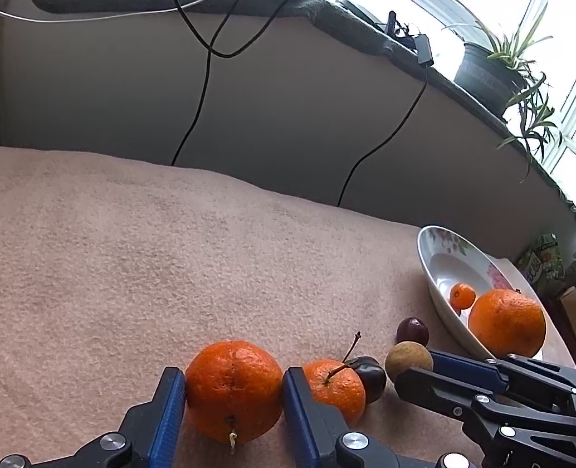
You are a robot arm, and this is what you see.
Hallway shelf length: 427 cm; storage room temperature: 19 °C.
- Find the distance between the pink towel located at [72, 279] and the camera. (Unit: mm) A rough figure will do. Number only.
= 148
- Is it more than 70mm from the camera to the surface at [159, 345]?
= yes
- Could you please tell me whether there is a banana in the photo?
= No, there isn't.
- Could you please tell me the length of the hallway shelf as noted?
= The hallway shelf is noted as 427 cm long.
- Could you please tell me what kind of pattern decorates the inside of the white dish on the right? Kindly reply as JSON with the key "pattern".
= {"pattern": "floral"}
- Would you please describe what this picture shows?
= A gripper is closed around a round orange fruit on a pinkish-beige cloth surface, with other small round items nearby, a white dish to the right, and a potted plant by a window in the background.
